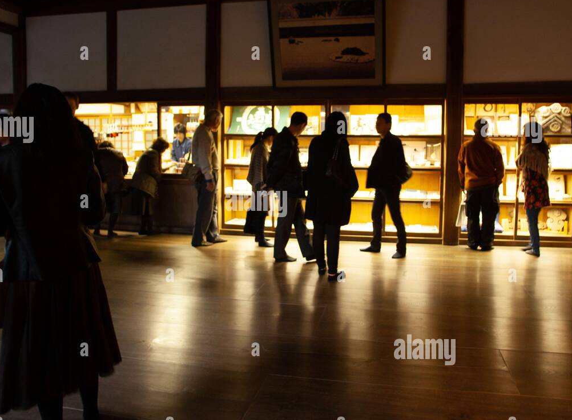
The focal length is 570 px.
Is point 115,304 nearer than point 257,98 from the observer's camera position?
Yes

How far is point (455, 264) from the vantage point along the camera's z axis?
675cm

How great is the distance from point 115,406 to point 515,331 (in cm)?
284

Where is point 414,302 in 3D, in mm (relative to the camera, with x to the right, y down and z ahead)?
(1107, 799, 4940)

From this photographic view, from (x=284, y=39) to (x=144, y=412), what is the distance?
6706 mm

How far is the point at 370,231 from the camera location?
8604mm

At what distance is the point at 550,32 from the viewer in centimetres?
806

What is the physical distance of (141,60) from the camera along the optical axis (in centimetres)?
918

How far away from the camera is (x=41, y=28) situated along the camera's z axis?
9604 mm

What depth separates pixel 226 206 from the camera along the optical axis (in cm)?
911

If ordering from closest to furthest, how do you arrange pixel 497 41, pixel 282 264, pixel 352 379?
pixel 352 379, pixel 282 264, pixel 497 41

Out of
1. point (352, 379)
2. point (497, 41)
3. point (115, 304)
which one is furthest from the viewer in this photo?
point (497, 41)

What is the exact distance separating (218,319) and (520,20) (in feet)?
20.8

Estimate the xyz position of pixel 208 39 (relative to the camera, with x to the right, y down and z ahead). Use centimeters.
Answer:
(-121, -264, 883)

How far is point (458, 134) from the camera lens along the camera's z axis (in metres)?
8.23

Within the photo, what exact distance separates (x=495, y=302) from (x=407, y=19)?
190 inches

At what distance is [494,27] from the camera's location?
8154 millimetres

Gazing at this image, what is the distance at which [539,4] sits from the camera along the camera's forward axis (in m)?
8.06

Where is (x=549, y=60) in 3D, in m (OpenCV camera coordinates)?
(3.61, -2.06, 8.07)

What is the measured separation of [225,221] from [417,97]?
346cm

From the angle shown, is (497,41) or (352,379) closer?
(352,379)

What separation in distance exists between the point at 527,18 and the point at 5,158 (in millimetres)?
7773

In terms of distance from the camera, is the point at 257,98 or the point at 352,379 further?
the point at 257,98
